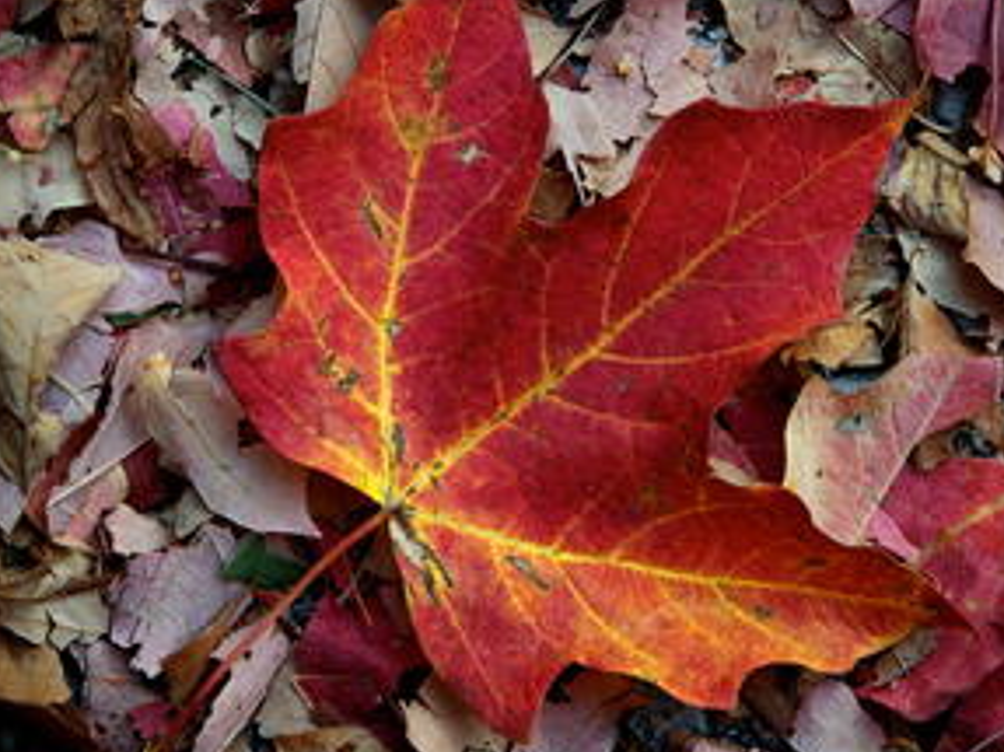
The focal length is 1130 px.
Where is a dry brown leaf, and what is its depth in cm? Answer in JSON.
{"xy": [19, 334], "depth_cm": 14.7}
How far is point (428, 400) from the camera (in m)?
0.145
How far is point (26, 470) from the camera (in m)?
0.151
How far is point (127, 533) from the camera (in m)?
0.158
